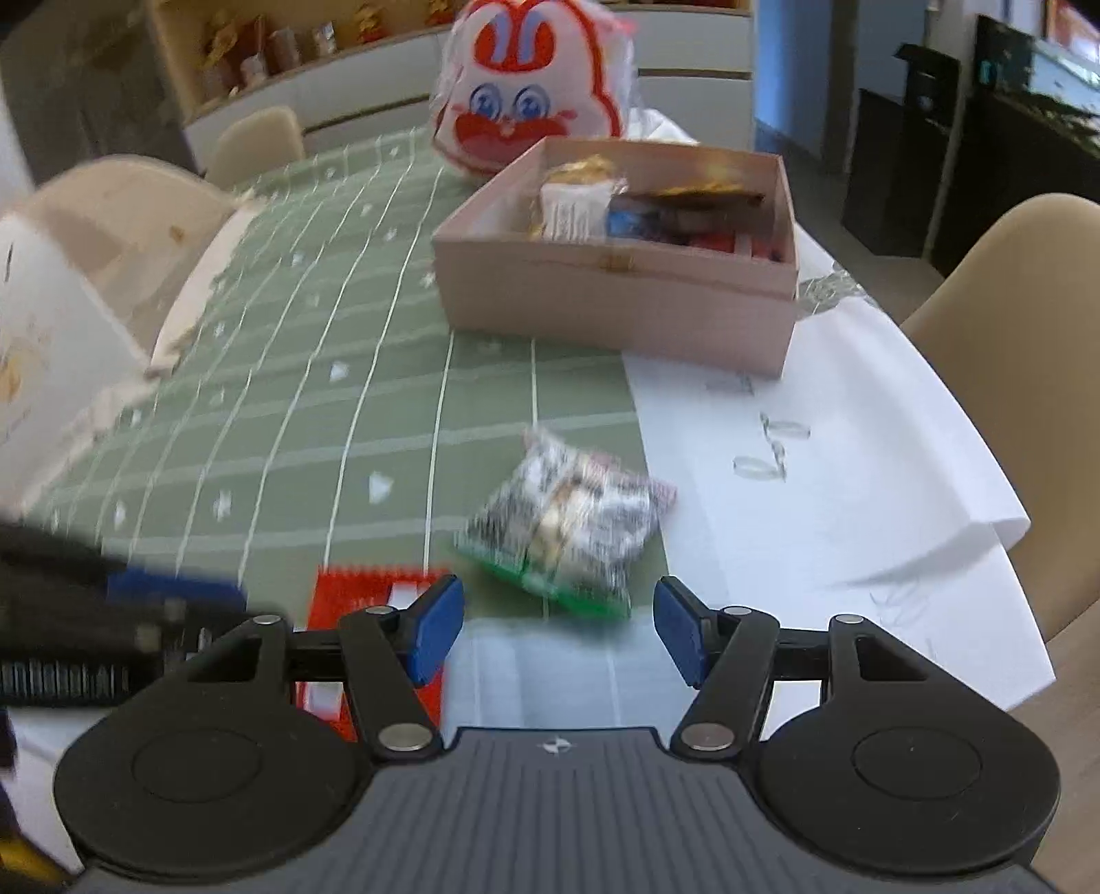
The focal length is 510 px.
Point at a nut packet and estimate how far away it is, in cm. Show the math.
Position in the image: (571, 523)
Edge pixels: (494, 493), (639, 554)
Size in the image = √((639 - 494)² + (554 - 493)²) = 157 px
Physical size ≈ 6.2 cm
Depth = focal length × physical size / size in the image = 510 × 6.2 / 157 = 20.1 cm
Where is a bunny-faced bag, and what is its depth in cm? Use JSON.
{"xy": [530, 104], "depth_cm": 38.7}
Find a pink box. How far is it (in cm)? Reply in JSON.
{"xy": [619, 303], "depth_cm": 26.1}
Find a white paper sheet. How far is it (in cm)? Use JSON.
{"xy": [826, 441], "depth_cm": 23.1}
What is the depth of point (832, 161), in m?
2.390
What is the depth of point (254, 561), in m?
0.219
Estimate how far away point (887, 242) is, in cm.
178.7
